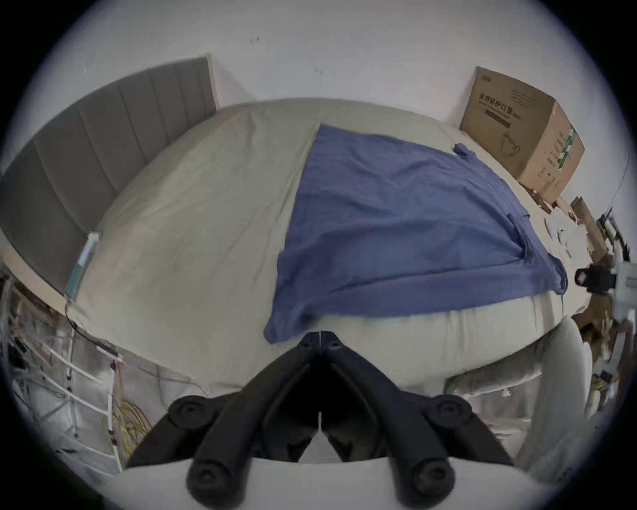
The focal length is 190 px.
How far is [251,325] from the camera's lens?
16.9 centimetres

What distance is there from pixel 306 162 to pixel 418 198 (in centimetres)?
21.5

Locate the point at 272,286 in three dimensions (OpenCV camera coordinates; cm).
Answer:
(-4.9, 3.2, 19.3)

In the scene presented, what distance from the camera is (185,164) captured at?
352 mm

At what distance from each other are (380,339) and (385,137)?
18.15 inches

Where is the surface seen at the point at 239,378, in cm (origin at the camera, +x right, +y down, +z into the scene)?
(-7.3, 11.2, 14.0)

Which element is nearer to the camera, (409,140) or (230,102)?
(409,140)

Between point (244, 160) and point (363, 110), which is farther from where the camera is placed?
point (363, 110)

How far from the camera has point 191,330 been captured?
16.0 cm

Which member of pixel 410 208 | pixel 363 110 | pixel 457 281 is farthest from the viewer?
pixel 363 110

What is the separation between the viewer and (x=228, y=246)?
220mm

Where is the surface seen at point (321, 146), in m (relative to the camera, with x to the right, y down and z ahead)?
(0.006, -0.241, 0.372)

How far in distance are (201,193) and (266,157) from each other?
0.494 ft

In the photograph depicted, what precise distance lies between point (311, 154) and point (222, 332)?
0.347 meters

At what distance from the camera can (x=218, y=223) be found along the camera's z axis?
0.241 m

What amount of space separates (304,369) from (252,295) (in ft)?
0.420

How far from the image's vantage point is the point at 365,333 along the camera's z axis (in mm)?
167

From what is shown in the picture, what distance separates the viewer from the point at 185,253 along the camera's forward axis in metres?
0.213

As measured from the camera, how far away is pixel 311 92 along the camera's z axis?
2.500 feet

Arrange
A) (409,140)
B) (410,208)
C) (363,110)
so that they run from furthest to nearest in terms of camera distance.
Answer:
(363,110) → (409,140) → (410,208)

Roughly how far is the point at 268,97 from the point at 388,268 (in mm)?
1109

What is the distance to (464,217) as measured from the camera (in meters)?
0.267

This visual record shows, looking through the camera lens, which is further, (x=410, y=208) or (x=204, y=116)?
(x=204, y=116)
